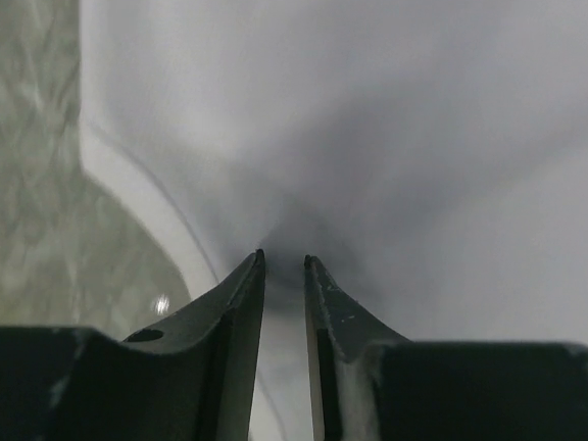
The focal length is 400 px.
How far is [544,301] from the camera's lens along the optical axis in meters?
0.154

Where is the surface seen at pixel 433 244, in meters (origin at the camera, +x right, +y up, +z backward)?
(0.052, -0.009, -0.149)

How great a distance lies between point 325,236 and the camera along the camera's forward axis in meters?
0.152

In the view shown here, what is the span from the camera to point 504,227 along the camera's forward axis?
146 mm

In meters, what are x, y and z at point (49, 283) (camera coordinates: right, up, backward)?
(-0.098, -0.025, -0.160)

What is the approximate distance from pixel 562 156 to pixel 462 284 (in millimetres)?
58

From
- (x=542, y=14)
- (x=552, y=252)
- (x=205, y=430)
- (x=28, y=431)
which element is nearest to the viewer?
(x=28, y=431)

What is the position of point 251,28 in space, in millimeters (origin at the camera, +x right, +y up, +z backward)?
(-14, 63, -130)

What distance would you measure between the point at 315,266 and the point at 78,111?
0.099m

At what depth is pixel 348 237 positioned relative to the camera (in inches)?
5.95

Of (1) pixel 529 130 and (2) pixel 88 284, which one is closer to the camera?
(1) pixel 529 130

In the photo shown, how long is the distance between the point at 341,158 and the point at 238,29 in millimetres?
55

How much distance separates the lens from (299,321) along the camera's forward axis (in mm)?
163

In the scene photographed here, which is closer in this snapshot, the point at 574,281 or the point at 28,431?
the point at 28,431

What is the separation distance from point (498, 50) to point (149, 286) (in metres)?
0.152

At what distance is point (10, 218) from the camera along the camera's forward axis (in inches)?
6.01

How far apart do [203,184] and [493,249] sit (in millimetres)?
111

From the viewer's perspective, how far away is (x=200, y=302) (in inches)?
3.77

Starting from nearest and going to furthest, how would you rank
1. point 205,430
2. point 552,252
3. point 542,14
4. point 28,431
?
point 28,431
point 205,430
point 542,14
point 552,252

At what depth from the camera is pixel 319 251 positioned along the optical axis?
154mm

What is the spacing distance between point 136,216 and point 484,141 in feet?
0.423

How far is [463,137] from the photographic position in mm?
137

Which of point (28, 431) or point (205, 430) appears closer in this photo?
point (28, 431)
